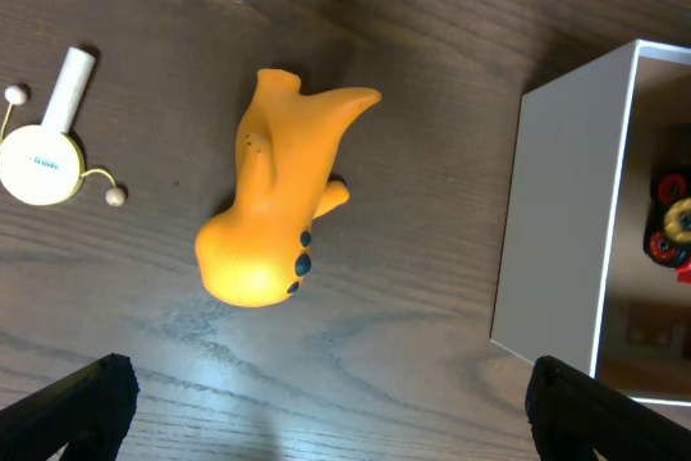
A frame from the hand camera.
- the orange animal toy located at [252, 245] horizontal side vs hand: left
- left/right shift for the toy vehicle located at [687, 232] (cm; count left as positive): -25.6
- L/R of the eye located at [303, 261] w.r.t. gripper: left
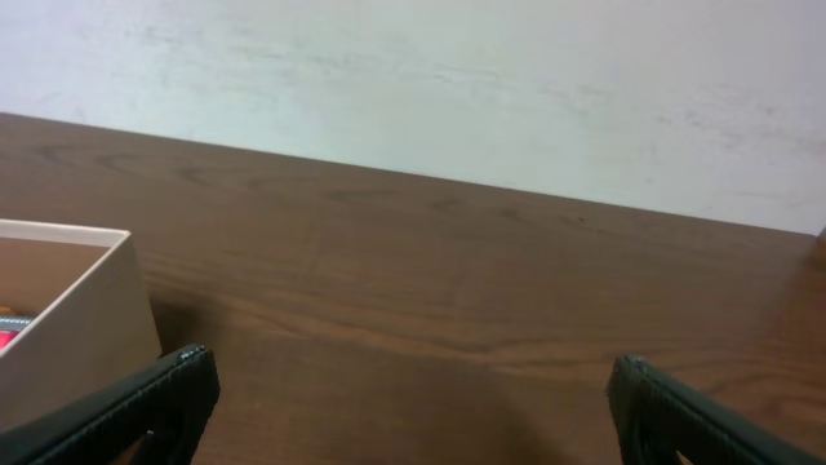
- the box located at [79, 357] horizontal side vs hand: left
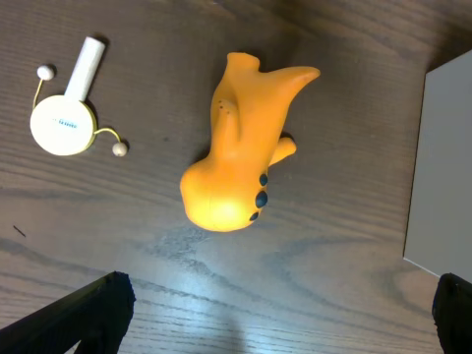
- the eye located at [262, 197] horizontal side vs hand: left
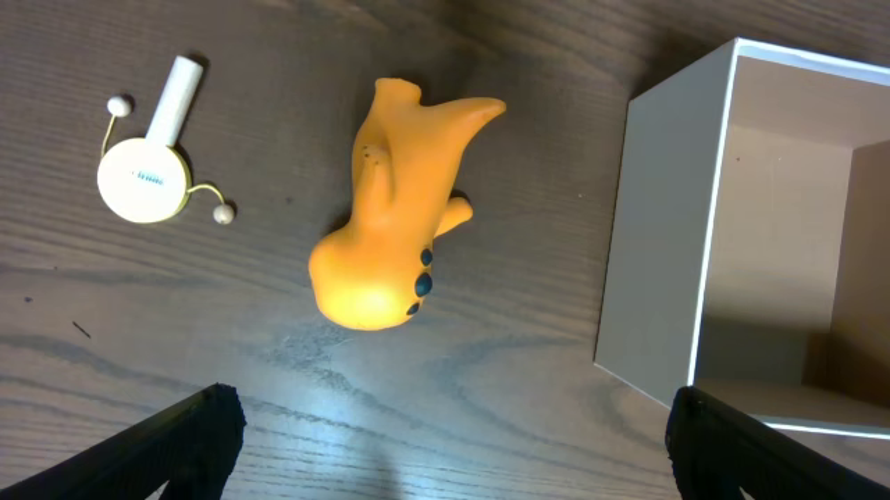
- the eye located at [424, 282] horizontal side vs hand: left
